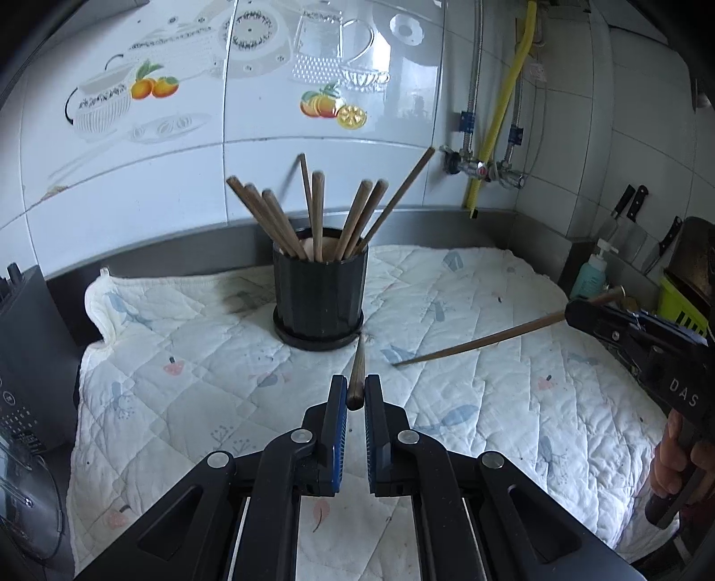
### I'd like to know the distance between the surface at 537,194 and the soap bottle near 590,268. Measure in metres.
0.227

### I'd like to know the distance between the surface at 231,482 and the surface at 189,223. Measure in metres.
0.346

### I'd like to know the distance between the surface at 277,445 and the surface at 211,366. Measure in metres.
0.240

### I'd like to know the distance between the surface at 200,301 and the surface at 443,221. Measure in metres.
0.428

### Could you estimate how far the soap bottle near 590,268 is from the camera? Measure in metres.
0.432

